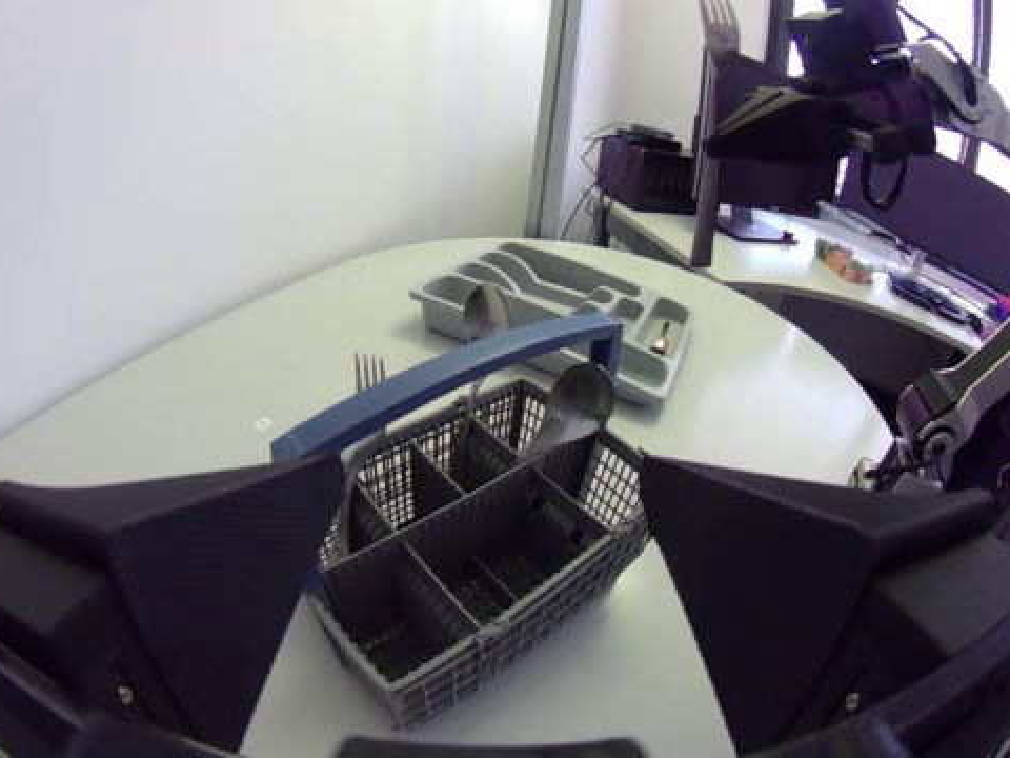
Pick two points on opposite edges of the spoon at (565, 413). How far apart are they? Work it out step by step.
Real size ≈ 3.6 cm
Endpoints: (546, 404), (597, 430)
Apparent size = √((597 − 546)² + (430 − 404)²) = 57 px
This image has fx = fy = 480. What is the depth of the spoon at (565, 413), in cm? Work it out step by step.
Depth = focal length × real size / apparent size = 480 × 3.6 / 57 = 30.3 cm
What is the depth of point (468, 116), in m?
1.052
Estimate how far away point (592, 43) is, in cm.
147.9
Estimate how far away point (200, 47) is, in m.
0.467
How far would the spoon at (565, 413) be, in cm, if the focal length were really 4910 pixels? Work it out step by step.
Depth = focal length × real size / apparent size = 4910 × 3.6 / 57 = 310.1 cm
